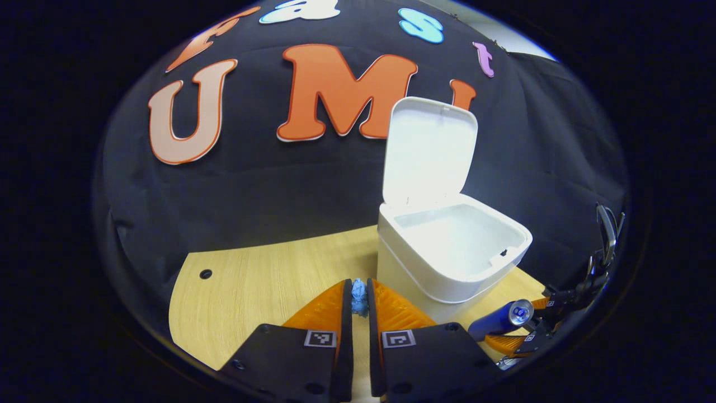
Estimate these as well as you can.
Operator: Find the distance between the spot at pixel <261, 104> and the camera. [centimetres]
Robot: The camera is 28.9 centimetres from the spot at pixel <261, 104>.
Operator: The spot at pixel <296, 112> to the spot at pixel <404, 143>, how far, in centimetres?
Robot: Best guess: 26.2 centimetres.
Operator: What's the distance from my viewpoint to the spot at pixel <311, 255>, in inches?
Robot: The spot at pixel <311, 255> sits about 20.9 inches away.
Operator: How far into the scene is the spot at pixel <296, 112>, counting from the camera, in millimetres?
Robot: Close to 333 millimetres.
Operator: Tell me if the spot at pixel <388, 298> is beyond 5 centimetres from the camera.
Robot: Yes.
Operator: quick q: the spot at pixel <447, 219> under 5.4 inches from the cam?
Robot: No.
